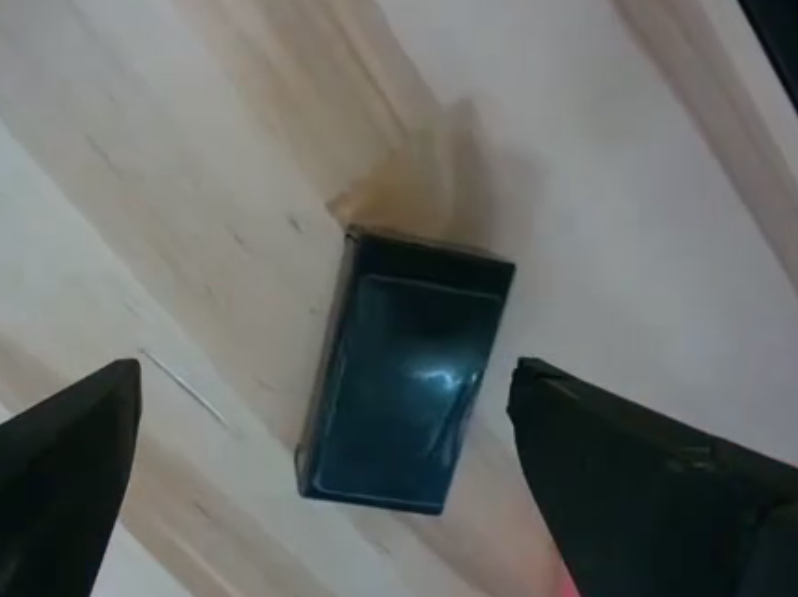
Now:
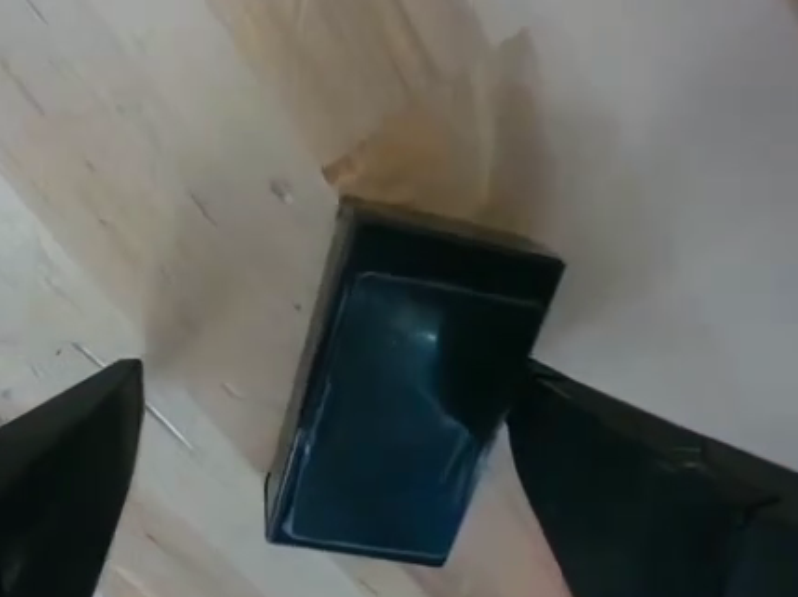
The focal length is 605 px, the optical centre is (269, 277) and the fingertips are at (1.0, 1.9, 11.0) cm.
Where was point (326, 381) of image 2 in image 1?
[341, 366]
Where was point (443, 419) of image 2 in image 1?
[433, 392]
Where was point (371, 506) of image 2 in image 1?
[380, 463]
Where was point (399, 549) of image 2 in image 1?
[404, 500]
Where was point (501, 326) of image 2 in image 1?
[472, 315]
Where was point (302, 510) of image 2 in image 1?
[327, 469]
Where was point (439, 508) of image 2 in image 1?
[434, 466]
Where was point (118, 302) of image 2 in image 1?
[175, 316]
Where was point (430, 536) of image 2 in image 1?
[429, 489]
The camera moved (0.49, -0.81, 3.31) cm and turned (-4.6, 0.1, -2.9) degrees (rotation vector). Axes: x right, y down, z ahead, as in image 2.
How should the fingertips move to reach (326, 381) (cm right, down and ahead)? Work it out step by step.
Same point in image 1: (341, 366)
Lens distortion: small
With the camera's turn undone = (341, 366) rotated by (4.6, -0.1, 2.9) degrees = (336, 320)
Parallax in y = 320 - 381 = -61 px
Pixels from centre = 320 - 277 = 43 px
Depth = (focal length * move down - pixels from centre * move ahead) / parallax = (605 * (-0.81) - 43 * 3.31) / (-61) = (-490.05 - 142.33) / (-61) = -632.38 / (-61) = 10.4 cm
Right of the camera = (x - centre x) * depth / focal length = (326 - 269) * 10.4 / 605 = 1.0 cm
Down from the camera = (y - centre y) * depth / focal length = (381 - 277) * 10.4 / 605 = 1.8 cm
From the fingertips = (right, down, depth) - fingertips = (1.0, 1.8, 10.4) - (1.0, 1.9, 11.0) = (0.0, -0.1, -0.6) cm
If I closed now, would that point be between the fingertips? yes
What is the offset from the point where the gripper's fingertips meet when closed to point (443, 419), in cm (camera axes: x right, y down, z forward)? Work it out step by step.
Same point in image 1: (433, 392)
Lens distortion: small
With the camera's turn undone = (433, 392) rotated by (4.6, -0.1, 2.9) degrees = (425, 350)
Parallax in y = 350 - 419 = -69 px
Pixels from centre = 350 - 277 = 73 px
Depth = (focal length * move down - pixels from centre * move ahead) / parallax = (605 * (-0.81) - 73 * 3.31) / (-69) = (-490.05 - 241.63) / (-69) = -731.68 / (-69) = 10.6 cm
Right of the camera = (x - centre x) * depth / focal length = (443 - 269) * 10.6 / 605 = 3.0 cm
Down from the camera = (y - centre y) * depth / focal length = (419 - 277) * 10.6 / 605 = 2.5 cm
From the fingertips = (right, down, depth) - fingertips = (3.0, 2.5, 10.6) - (1.0, 1.9, 11.0) = (2.0, 0.6, -0.4) cm
If I closed now, would that point be between the fingertips? maybe
